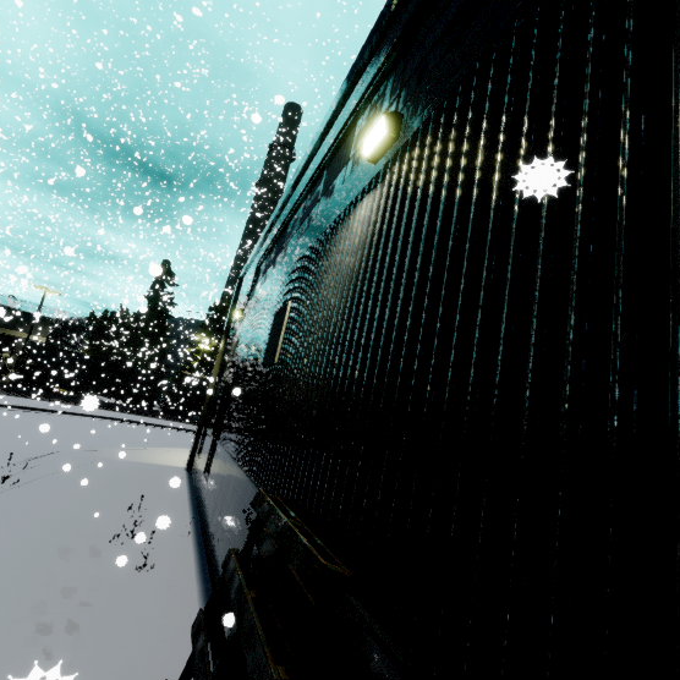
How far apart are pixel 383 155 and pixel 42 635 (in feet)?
19.7

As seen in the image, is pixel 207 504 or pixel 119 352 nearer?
pixel 207 504

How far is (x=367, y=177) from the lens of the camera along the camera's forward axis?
13.8 feet

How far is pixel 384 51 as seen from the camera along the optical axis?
16.3 feet

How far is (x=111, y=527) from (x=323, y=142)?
325 inches

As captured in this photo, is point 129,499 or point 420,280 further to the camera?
point 129,499

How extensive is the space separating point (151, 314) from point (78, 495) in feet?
151

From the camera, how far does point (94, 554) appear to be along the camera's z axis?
19.8 feet

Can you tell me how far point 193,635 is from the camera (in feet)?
11.4

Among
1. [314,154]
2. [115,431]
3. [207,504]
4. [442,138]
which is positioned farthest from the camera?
[115,431]

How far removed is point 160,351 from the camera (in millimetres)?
52774

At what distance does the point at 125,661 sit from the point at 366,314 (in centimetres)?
419

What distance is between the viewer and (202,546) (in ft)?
24.3

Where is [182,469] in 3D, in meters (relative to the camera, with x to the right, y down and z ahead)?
(-5.85, 4.76, 14.39)

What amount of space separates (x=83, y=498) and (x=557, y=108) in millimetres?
10548

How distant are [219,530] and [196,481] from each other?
5880 mm

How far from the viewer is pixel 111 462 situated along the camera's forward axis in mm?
12688

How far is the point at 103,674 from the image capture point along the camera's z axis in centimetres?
366

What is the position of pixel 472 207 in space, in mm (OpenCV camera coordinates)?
(754, -762, 2253)

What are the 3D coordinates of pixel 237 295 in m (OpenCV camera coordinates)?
(-4.15, -1.84, 15.65)

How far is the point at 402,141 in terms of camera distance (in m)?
3.53

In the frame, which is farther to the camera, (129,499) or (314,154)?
(129,499)

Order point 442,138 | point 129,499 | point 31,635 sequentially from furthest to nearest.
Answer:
1. point 129,499
2. point 31,635
3. point 442,138
